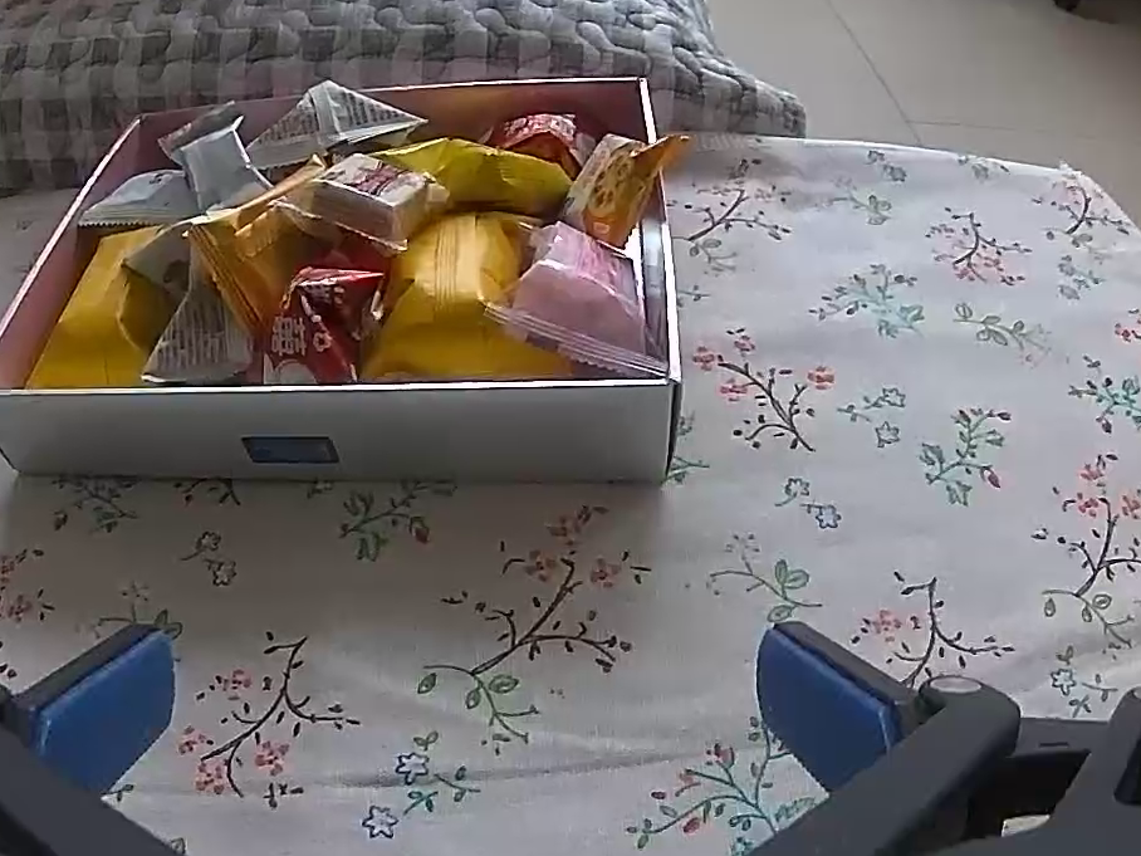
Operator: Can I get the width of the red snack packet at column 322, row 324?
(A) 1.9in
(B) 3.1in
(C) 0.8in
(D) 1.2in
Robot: D
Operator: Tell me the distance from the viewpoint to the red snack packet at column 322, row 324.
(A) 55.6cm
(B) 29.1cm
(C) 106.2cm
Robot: B
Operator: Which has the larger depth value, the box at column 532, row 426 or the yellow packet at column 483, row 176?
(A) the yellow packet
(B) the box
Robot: A
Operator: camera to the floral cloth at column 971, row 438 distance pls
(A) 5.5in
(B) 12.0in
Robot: B
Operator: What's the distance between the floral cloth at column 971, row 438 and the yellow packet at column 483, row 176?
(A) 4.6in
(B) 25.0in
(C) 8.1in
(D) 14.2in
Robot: C
